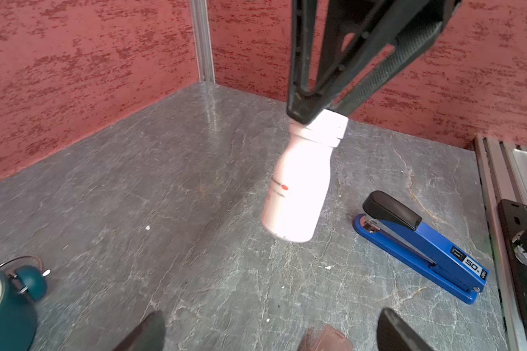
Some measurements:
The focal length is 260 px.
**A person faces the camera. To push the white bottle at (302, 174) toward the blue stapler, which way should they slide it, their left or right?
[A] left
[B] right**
A

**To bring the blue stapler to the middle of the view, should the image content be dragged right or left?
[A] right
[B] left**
B

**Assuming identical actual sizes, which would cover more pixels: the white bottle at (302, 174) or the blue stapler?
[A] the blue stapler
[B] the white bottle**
B

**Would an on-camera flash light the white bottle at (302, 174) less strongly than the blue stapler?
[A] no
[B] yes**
A

